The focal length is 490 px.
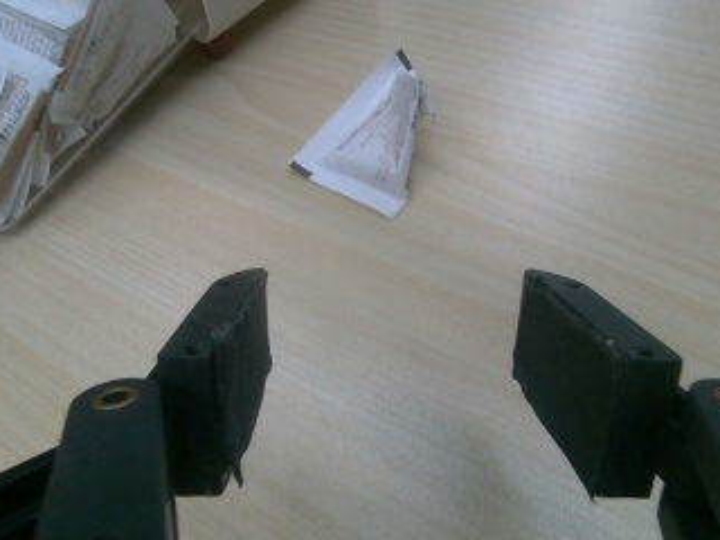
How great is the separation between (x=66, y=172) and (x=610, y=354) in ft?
0.646

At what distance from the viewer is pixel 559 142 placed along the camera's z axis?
20.0cm

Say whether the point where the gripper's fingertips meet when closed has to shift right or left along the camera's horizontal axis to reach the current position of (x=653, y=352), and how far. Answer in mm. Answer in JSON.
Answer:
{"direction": "right", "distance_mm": 35}

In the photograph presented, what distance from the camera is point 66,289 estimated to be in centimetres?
16.3

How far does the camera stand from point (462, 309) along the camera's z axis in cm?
15.5

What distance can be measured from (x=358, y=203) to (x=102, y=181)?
0.344ft

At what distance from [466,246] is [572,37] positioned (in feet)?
0.492

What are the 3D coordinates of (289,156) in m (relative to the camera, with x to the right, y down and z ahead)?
(-0.029, -0.047, 0.200)

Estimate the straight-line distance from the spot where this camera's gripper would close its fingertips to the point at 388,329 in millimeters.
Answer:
41

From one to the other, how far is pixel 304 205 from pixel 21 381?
0.108 metres

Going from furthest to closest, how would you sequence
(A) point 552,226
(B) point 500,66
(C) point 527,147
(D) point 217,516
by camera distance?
(B) point 500,66
(C) point 527,147
(A) point 552,226
(D) point 217,516

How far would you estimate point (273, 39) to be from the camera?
0.254 meters

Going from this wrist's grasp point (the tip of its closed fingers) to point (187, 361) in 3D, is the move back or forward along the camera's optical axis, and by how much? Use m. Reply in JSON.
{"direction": "back", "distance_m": 0.046}

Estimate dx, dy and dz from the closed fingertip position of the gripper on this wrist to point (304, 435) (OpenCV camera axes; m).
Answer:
(-0.021, 0.037, 0.021)

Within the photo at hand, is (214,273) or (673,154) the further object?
(673,154)

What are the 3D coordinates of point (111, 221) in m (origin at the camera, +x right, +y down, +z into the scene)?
(-0.094, -0.018, 0.181)

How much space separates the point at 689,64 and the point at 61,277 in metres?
0.282

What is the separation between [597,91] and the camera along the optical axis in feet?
0.720

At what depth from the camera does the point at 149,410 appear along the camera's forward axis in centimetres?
6.1

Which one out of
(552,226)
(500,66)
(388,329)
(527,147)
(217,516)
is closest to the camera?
(217,516)

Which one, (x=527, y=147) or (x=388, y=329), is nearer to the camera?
(x=388, y=329)

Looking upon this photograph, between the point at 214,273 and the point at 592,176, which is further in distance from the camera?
the point at 592,176

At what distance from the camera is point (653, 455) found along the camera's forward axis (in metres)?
0.070

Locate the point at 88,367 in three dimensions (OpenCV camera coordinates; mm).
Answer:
(-83, 30, 146)

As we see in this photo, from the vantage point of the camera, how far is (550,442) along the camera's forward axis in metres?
0.131

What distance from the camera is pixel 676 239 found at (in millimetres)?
170

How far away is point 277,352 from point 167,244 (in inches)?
2.42
